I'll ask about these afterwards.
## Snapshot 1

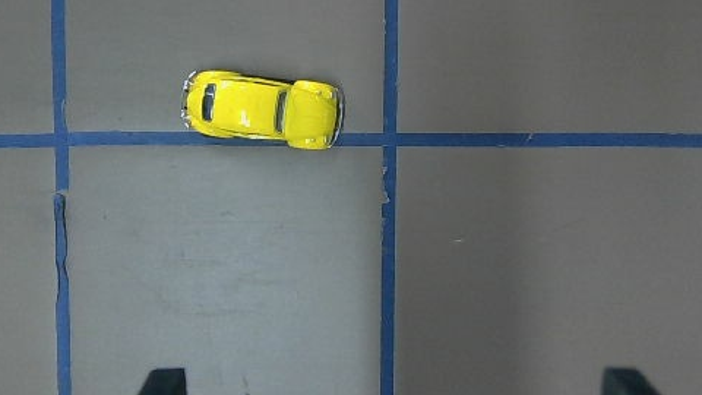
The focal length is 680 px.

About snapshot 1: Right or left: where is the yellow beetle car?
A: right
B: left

B

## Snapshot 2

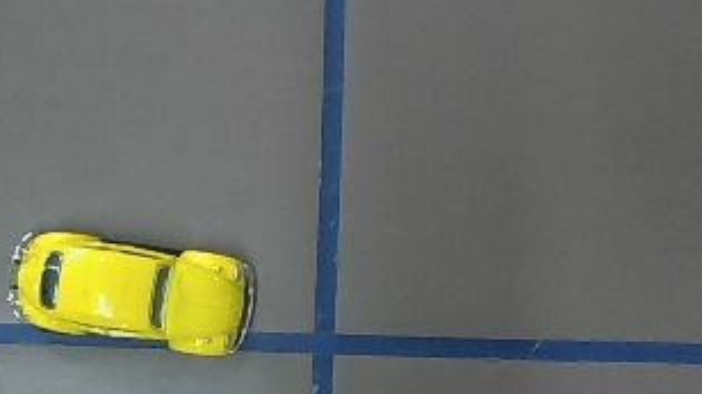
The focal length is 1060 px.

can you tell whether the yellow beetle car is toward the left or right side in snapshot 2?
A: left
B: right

A

